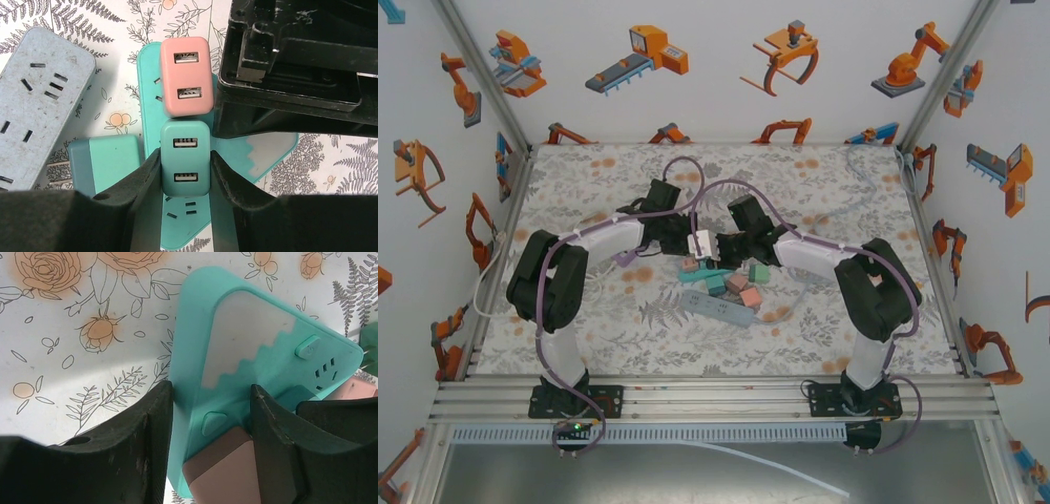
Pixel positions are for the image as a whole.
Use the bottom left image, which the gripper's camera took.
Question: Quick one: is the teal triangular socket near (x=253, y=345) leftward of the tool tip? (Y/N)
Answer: N

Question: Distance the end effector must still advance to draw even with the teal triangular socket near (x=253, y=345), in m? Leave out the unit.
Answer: 0.008

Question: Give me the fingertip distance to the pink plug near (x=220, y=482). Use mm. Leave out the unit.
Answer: 46

